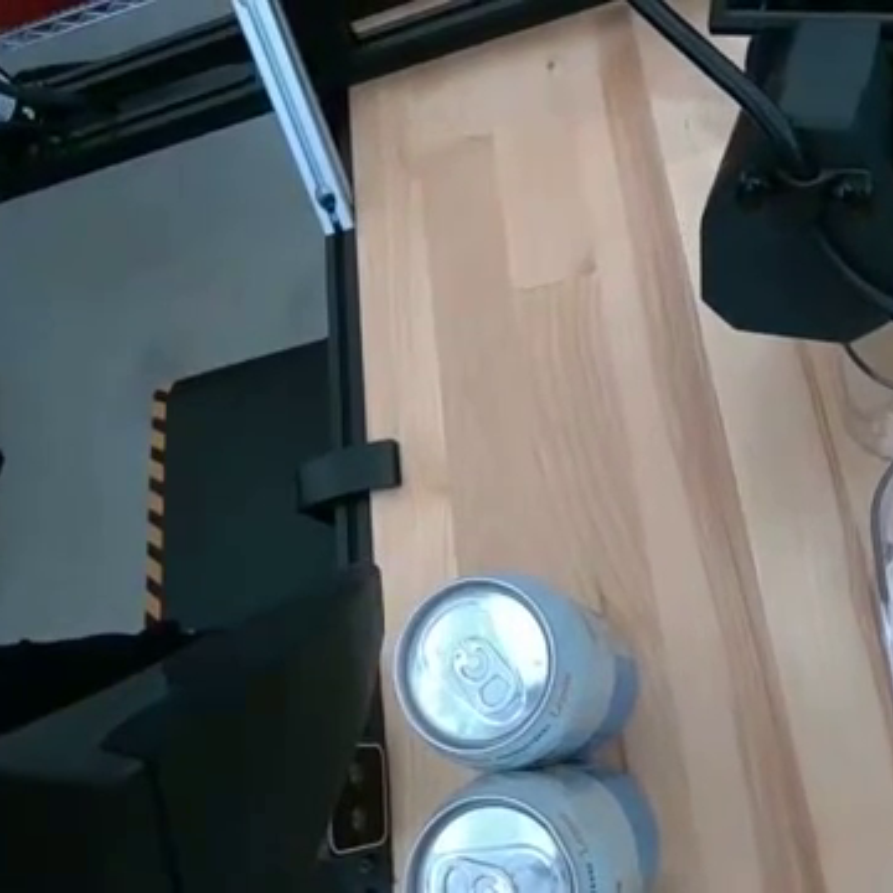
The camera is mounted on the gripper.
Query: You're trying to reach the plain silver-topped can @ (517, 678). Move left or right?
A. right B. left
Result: B
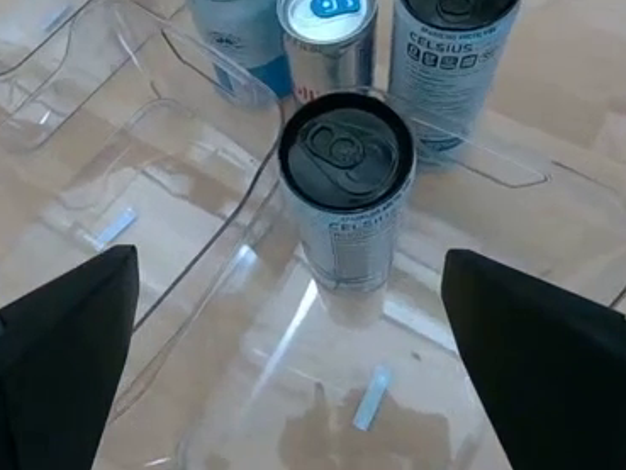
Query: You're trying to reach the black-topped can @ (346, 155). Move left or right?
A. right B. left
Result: A
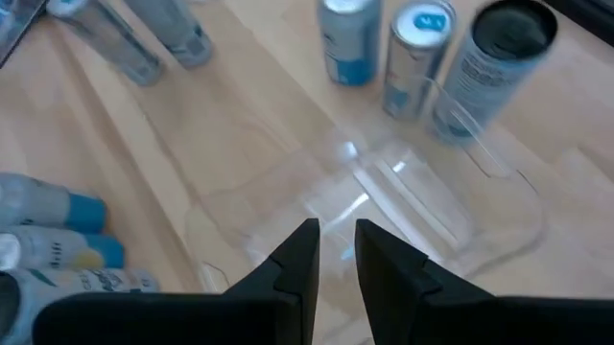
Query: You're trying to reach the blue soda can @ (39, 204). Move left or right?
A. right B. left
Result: B
